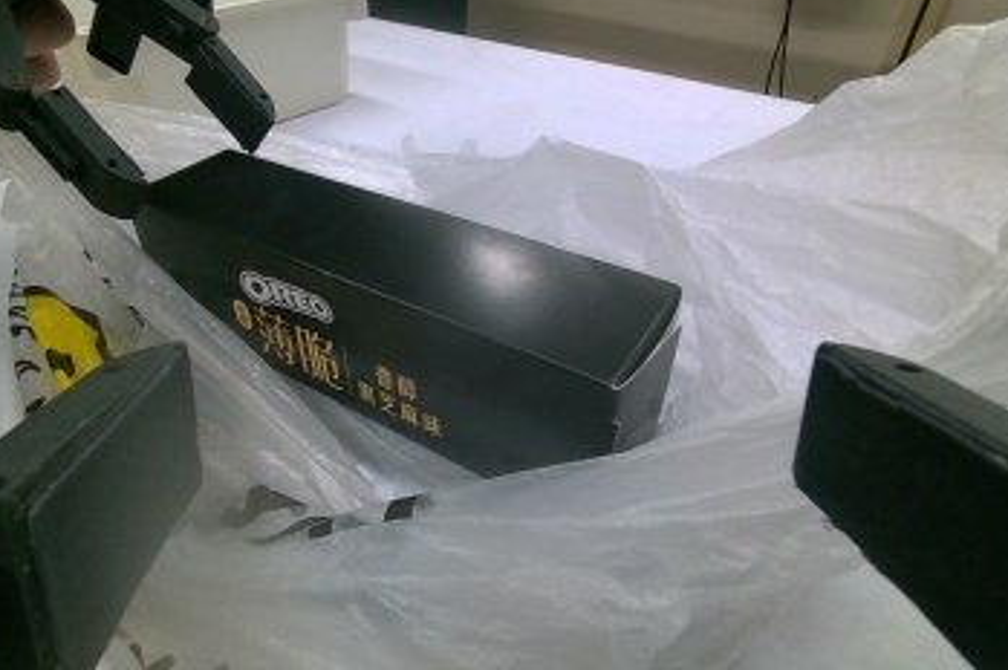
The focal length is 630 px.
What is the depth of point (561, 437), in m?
0.160
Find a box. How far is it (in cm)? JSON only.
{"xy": [492, 342], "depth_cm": 15.6}
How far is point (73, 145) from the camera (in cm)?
19.4
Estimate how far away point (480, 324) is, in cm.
15.9
